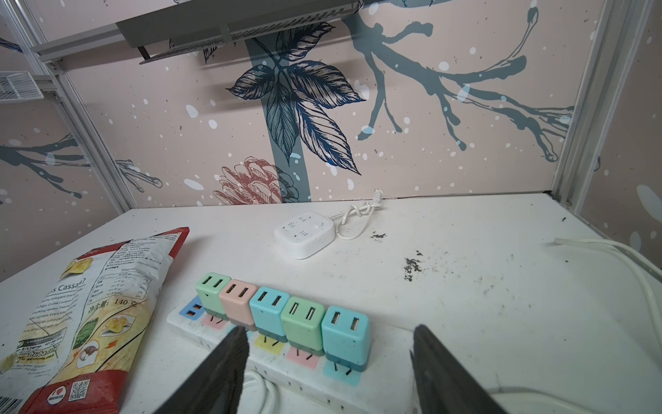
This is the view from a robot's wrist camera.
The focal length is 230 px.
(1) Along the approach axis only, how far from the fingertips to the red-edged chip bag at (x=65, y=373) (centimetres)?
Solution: 9.1 centimetres
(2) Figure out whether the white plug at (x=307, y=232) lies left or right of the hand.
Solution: left
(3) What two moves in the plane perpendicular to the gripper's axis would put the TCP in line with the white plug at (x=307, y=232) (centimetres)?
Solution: left by 3.8 centimetres, then down by 14.6 centimetres
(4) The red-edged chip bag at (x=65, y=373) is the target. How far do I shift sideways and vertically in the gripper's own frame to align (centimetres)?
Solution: left by 29.0 centimetres, then down by 18.4 centimetres
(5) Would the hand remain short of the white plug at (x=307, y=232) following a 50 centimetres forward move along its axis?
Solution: nope
